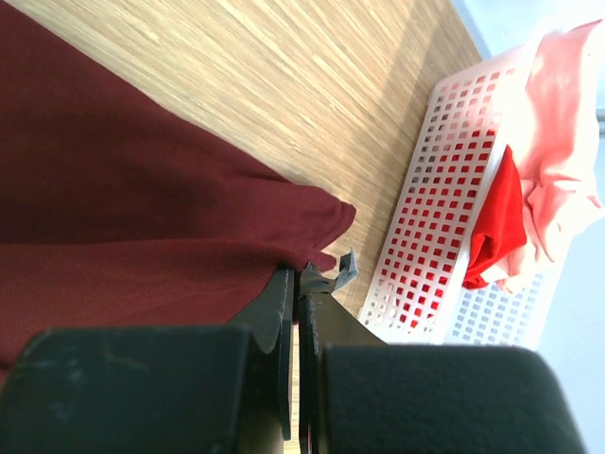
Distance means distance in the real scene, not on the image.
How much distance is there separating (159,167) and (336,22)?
179mm

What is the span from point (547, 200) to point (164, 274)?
32.2 centimetres

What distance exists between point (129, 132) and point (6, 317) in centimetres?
11.3

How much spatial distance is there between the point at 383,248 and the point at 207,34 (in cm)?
24.1

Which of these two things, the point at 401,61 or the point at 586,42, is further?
the point at 401,61

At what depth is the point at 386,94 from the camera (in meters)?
0.338

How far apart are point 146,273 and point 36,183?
2.92 inches

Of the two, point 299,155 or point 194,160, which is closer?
point 194,160

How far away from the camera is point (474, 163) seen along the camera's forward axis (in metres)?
0.297

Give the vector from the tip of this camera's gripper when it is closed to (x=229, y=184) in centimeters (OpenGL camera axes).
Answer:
(-4.6, 4.5, -9.1)

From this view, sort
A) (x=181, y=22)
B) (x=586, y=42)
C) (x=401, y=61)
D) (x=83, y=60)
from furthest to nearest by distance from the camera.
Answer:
1. (x=401, y=61)
2. (x=586, y=42)
3. (x=181, y=22)
4. (x=83, y=60)

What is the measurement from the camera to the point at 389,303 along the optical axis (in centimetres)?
33.5

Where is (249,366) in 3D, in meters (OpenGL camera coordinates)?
(-0.006, -0.015, -0.040)

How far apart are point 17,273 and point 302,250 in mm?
174

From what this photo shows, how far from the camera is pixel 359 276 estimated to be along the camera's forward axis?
36.6 cm

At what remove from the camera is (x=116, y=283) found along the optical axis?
0.693ft

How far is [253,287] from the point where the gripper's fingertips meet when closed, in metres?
0.120

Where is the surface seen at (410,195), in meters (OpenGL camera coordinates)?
(0.102, 0.030, -0.354)

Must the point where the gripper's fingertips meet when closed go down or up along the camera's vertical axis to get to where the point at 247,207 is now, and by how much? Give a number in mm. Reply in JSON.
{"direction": "up", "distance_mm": 31}

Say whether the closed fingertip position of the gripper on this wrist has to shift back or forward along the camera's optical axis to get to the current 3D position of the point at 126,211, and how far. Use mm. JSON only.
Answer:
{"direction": "forward", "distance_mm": 59}

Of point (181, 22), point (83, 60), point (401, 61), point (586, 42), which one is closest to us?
point (83, 60)

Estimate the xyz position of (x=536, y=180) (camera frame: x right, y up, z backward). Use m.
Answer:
(0.216, 0.043, -0.341)

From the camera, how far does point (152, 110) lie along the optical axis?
207mm

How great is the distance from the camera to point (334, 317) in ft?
0.298

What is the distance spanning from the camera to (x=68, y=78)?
0.180 m

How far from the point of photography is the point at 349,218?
292 mm
